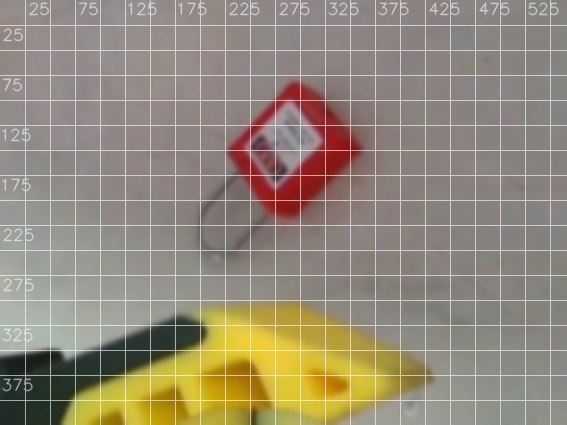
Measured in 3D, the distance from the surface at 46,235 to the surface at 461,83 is 0.24 m.
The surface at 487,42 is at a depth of 0.31 m.
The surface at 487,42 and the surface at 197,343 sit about 0.22 m from each other.
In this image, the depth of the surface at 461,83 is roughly 0.31 m.
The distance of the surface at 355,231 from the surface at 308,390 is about 0.20 m.
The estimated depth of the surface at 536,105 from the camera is 0.29 m.
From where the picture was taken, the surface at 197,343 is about 0.13 m away.
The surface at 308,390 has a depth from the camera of 0.13 m.
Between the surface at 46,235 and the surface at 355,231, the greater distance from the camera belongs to the surface at 46,235.
